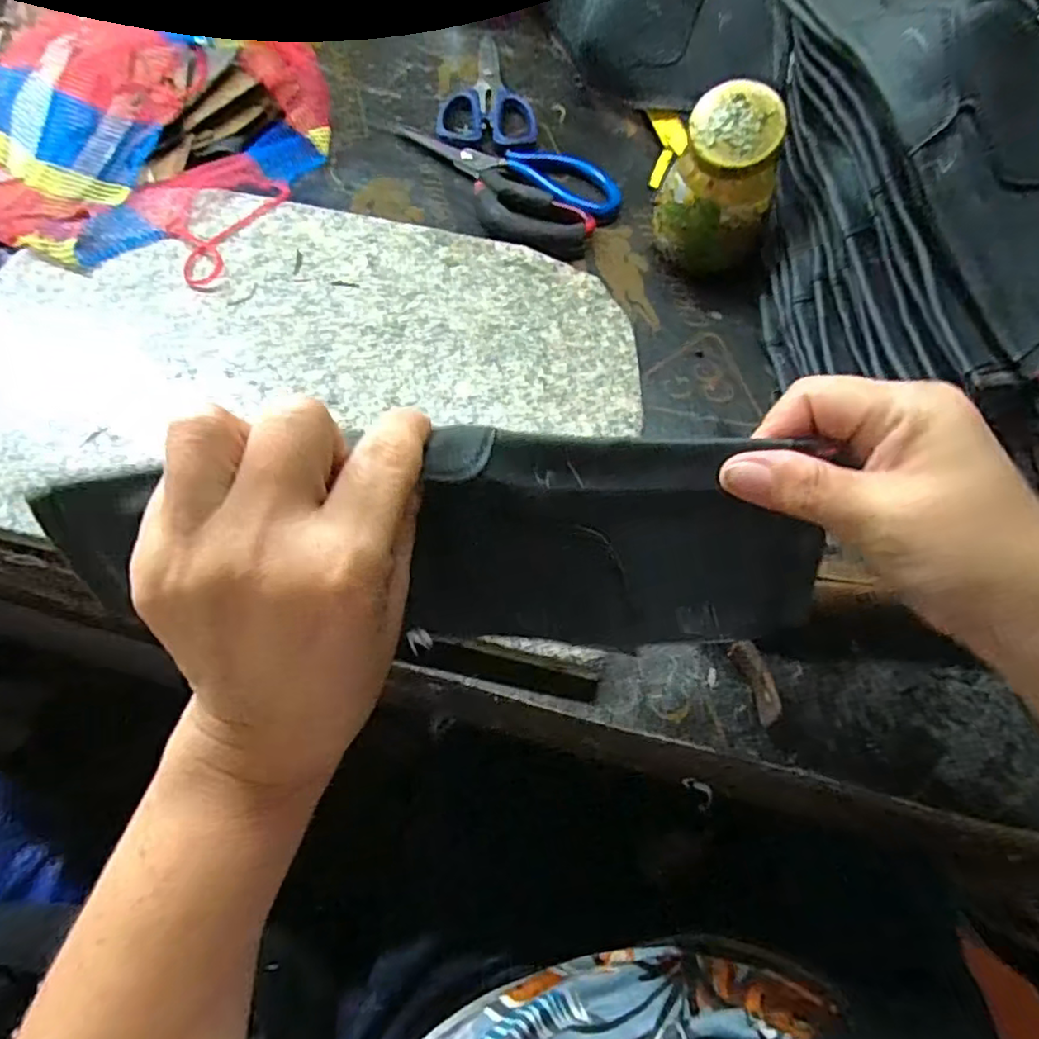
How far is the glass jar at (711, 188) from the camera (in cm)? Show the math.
Edge pixels: (755, 80), (691, 274)
Real size across the view ≈ 13.1 cm
Apparent size = √((755 − 691)² + (274 − 80)²) = 204 px
Focal length ≈ 640 px
Depth = focal length × real size ÷ apparent size = 640 × 13.1 ÷ 204 = 41.1 cm
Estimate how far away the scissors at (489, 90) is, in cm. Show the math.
Edge pixels: (484, 35), (484, 142)
Real size across the view ≈ 9.2 cm
Apparent size = 142 − 35 = 107 px
Depth = focal length × real size ÷ apparent size = 640 × 9.2 ÷ 107 = 55.0 cm
